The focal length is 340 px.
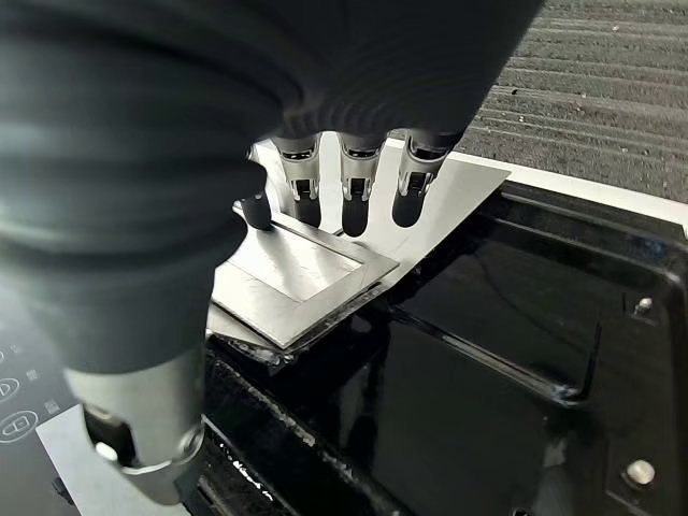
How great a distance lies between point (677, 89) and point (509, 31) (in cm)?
61.8

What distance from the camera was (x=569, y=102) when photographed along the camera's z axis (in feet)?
1.748

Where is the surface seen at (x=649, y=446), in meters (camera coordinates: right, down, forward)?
(0.155, 0.081, 0.162)

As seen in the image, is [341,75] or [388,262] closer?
[341,75]

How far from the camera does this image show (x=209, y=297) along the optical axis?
68 millimetres

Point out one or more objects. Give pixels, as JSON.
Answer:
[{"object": "silver handle plate", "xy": [302, 270]}, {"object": "glossy black panel", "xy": [484, 356]}]

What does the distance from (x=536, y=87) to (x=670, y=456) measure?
1.916 feet

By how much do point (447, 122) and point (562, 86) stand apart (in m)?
0.613

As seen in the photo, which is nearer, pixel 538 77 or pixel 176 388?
pixel 176 388

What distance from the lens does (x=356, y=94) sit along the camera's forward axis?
2.81 inches

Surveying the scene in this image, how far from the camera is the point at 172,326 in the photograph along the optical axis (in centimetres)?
6.1

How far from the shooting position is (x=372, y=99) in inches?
2.93

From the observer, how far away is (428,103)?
0.081 metres

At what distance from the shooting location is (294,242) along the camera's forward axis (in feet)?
0.559

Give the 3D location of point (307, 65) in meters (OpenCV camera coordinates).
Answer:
(-0.003, -0.036, 0.057)

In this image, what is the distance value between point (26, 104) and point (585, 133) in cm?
69.6

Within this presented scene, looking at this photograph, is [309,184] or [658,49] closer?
[309,184]

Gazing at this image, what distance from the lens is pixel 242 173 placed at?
58 mm
